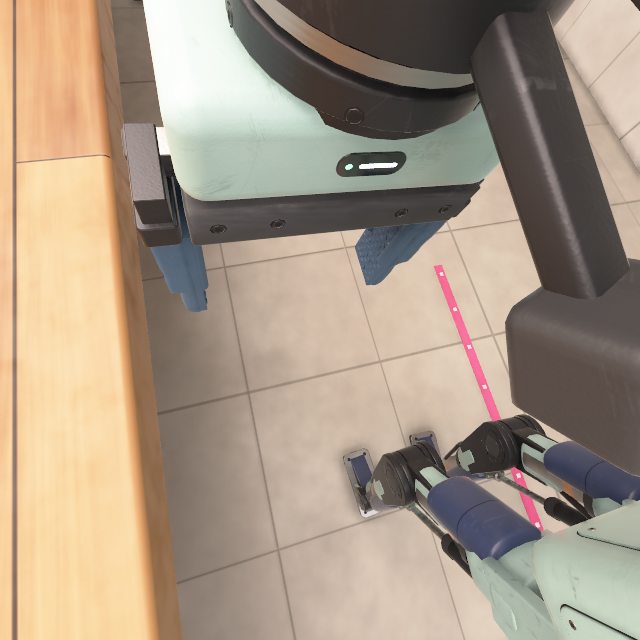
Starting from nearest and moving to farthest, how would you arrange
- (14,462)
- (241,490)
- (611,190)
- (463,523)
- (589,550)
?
(589,550) → (14,462) → (463,523) → (241,490) → (611,190)

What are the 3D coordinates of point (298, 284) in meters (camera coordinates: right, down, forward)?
(-0.068, -0.113, 1.101)

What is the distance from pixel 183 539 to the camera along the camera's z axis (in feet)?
2.779

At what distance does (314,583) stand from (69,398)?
0.868 m

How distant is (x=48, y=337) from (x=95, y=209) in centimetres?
11.2

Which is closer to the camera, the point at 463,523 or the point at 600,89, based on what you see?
the point at 463,523

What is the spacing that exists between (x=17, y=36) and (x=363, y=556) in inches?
43.94

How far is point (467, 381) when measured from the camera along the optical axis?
1.072 metres

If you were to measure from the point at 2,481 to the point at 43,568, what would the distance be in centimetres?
6.1

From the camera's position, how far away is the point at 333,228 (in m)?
0.117

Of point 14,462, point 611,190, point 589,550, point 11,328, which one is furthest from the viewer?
point 611,190

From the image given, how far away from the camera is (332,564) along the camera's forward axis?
871 millimetres

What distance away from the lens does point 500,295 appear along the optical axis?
118.6 centimetres

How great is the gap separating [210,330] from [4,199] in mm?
749

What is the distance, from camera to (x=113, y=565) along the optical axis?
217mm

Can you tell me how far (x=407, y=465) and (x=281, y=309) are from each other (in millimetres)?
640

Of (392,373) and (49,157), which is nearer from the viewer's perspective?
(49,157)

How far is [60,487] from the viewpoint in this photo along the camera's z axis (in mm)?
226

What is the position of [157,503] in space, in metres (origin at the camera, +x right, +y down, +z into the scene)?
(-0.120, 0.135, 0.254)

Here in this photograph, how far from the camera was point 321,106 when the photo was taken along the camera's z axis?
0.067 meters

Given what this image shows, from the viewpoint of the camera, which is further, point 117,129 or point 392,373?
point 392,373

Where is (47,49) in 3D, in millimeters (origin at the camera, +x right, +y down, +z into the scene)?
(-266, -264, 337)

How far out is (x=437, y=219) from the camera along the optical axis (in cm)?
13.0
